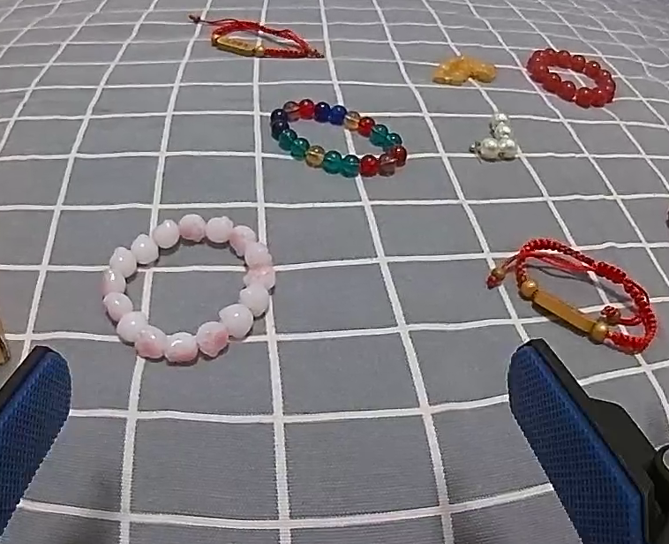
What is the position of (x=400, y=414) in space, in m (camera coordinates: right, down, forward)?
(0.022, 0.048, 0.178)

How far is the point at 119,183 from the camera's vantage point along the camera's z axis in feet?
0.810

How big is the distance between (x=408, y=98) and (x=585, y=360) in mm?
194

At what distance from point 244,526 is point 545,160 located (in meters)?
0.247

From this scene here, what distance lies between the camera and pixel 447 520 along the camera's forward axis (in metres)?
0.153

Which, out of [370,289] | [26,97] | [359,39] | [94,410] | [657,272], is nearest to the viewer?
[94,410]

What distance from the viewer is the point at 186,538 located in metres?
0.144

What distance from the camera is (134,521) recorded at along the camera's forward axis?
0.476ft

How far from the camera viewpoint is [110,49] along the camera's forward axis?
1.122ft

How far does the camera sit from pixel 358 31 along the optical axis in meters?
0.390

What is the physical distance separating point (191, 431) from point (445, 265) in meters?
0.125

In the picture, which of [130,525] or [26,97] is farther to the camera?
[26,97]

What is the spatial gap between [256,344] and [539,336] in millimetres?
111

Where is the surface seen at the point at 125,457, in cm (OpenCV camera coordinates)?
(-6.5, 6.1, 15.8)

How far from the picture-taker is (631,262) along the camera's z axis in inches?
9.55

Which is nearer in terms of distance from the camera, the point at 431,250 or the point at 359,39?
the point at 431,250

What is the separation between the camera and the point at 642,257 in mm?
247
